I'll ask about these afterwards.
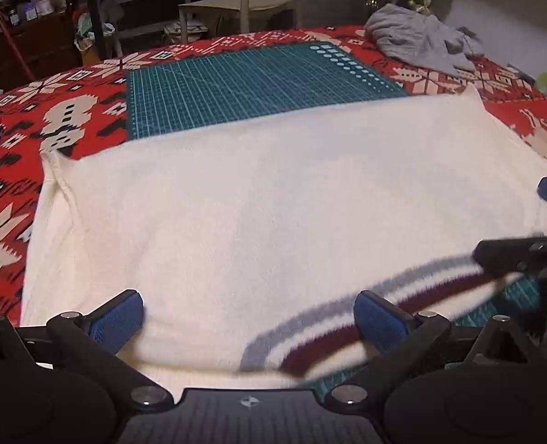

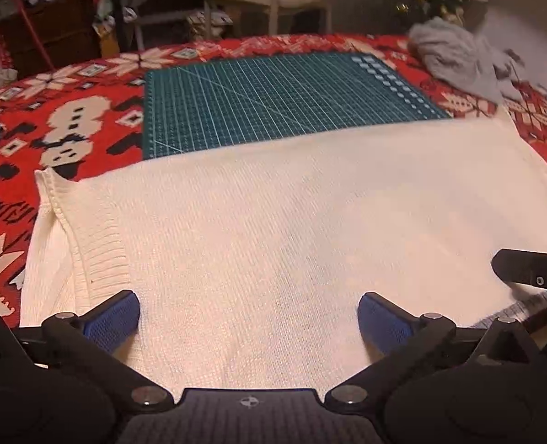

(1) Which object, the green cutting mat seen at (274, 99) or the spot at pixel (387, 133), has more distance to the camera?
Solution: the green cutting mat seen at (274, 99)
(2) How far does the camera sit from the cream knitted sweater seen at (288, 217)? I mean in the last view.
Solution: ~18.9 cm
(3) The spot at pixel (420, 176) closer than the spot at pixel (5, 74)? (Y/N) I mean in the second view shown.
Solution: Y
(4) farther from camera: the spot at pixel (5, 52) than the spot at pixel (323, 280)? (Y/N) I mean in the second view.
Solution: Y
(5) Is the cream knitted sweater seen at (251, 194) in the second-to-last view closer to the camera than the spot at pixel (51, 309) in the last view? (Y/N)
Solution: N
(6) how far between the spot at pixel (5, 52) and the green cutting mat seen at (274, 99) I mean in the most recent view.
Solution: ~177.5 cm
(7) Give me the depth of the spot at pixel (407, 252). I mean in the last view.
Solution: ~17.8 cm
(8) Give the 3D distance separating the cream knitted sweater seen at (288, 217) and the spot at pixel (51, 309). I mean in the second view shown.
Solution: ~13.8 cm
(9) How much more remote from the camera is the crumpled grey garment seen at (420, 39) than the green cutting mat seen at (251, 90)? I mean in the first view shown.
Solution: ~7.1 cm
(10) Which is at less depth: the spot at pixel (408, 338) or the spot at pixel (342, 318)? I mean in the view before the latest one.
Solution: the spot at pixel (408, 338)
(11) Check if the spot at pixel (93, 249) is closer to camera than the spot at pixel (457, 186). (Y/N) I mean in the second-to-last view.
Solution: Y
